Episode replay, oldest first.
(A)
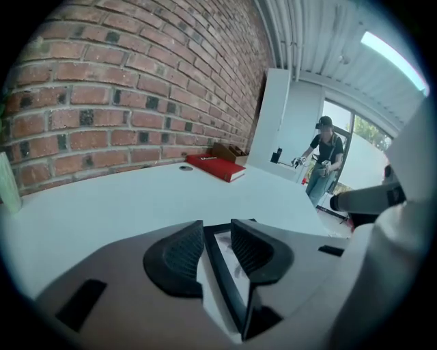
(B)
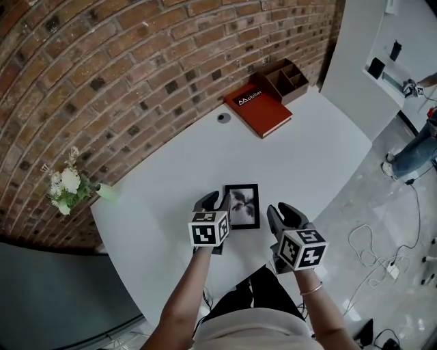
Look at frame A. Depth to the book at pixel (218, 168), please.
0.396 metres.
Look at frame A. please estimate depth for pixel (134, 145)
0.266 metres.
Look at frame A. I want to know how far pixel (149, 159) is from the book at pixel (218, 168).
0.256 metres.
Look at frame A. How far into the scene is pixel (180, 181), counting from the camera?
0.302 metres.
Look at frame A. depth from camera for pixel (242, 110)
0.785 metres.
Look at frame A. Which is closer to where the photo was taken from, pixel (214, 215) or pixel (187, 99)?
Pixel (214, 215).
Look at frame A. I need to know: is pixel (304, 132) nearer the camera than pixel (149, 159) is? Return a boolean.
False
